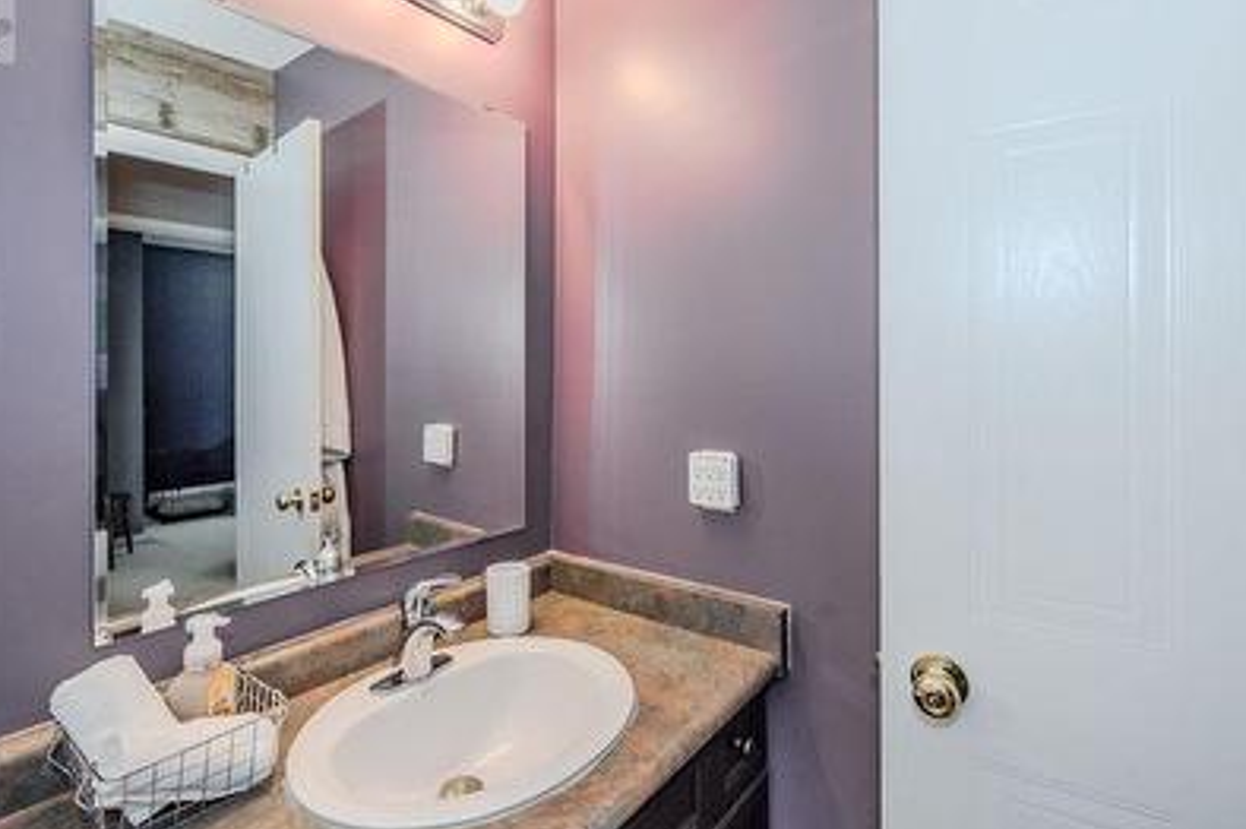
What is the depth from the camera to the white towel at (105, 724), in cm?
71.1
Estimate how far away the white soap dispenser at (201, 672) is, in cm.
84.2
